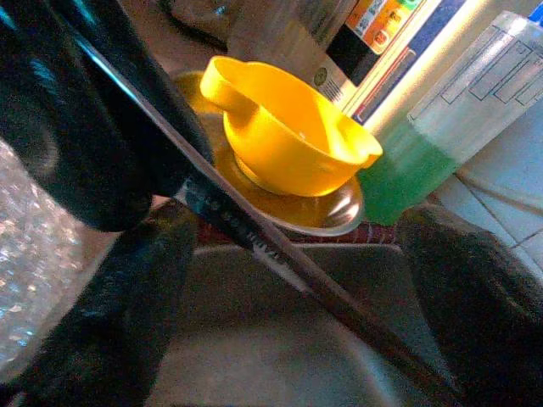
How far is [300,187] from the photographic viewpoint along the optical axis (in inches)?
9.18

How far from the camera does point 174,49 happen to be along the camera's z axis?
1.128ft

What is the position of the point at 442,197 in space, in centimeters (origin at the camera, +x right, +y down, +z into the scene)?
(22.0, -0.3, 43.3)

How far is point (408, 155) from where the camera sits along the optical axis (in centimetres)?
27.4

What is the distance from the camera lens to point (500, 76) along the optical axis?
22.6 centimetres

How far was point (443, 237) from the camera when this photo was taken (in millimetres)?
78

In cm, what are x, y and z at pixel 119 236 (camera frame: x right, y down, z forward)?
(-3.2, 0.8, 7.2)

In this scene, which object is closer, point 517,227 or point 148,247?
point 148,247

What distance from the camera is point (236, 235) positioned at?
0.072 m

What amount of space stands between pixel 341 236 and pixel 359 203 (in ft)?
0.158

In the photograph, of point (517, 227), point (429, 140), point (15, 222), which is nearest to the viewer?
point (15, 222)

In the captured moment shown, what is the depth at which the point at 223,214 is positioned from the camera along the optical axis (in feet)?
0.235

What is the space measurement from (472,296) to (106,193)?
0.242 feet

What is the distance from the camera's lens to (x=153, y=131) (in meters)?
0.066

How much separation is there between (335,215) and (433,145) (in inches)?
3.83

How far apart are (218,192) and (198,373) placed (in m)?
0.279

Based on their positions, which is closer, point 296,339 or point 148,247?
point 148,247

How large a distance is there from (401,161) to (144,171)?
249 mm

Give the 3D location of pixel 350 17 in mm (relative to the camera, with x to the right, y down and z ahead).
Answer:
(81, -184, 340)

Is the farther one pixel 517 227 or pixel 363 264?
pixel 517 227

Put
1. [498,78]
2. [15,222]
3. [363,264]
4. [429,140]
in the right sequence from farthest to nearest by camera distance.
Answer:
[363,264] → [429,140] → [498,78] → [15,222]

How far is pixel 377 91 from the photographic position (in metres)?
0.306

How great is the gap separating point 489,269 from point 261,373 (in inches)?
12.32
